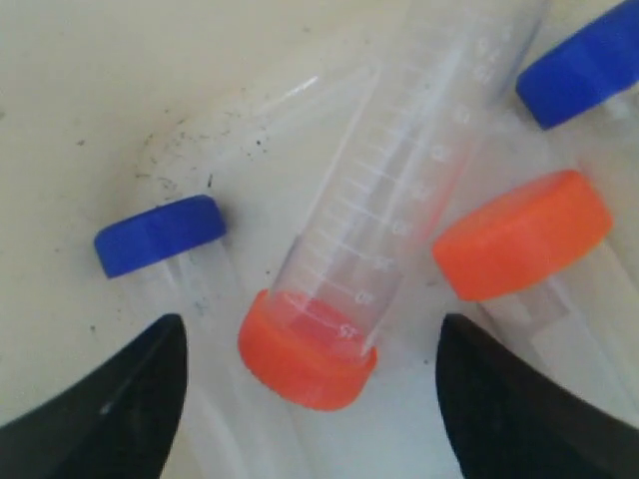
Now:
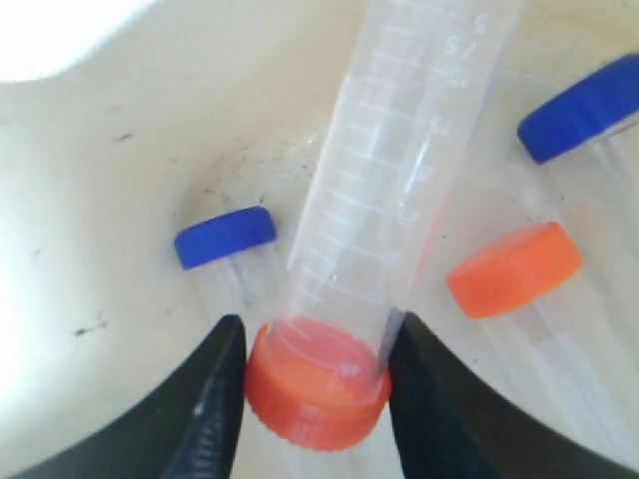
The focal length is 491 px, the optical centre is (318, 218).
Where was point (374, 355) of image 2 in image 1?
moved
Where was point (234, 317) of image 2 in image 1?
on the gripper
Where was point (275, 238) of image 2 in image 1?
[225, 231]
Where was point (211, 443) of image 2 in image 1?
on the gripper
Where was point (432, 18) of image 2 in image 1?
out of view
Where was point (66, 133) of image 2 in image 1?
out of view
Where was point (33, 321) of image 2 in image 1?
out of view
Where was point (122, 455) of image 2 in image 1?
on the gripper
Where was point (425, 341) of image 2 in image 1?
on the gripper
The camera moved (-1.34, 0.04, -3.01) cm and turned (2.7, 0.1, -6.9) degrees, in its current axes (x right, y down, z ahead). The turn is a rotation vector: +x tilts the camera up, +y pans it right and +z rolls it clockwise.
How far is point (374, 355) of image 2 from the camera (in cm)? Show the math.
Same point in image 1: it moved, so can't triangulate
Estimated depth ~ 11.1 cm
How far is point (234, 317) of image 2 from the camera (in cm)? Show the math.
Same point in image 1: it moves with the camera, so can't triangulate
Estimated depth ~ 11.5 cm
